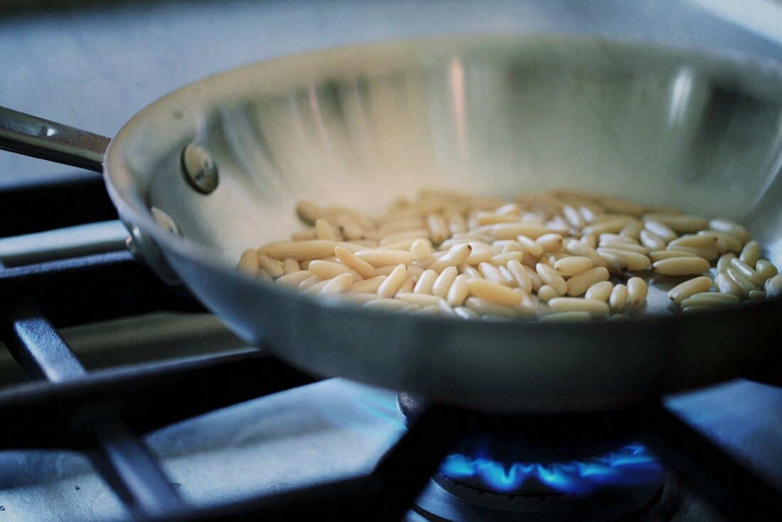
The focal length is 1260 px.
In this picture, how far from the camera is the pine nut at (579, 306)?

28.5cm

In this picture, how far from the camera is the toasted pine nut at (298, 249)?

30.2cm

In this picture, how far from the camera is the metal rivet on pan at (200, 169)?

30.5cm

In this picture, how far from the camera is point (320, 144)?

33.3cm

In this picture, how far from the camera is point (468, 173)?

34.8cm

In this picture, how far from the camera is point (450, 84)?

34.7cm

